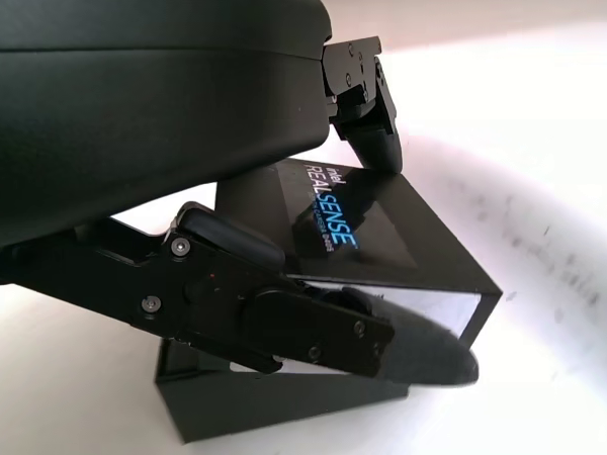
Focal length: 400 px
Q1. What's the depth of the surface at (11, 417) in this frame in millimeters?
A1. About 168 mm

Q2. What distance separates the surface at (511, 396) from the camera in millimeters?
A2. About 172 mm

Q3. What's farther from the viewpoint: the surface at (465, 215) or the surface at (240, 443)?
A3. The surface at (465, 215)

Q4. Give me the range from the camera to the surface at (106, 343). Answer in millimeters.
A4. About 198 mm

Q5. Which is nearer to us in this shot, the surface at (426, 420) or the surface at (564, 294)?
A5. The surface at (426, 420)

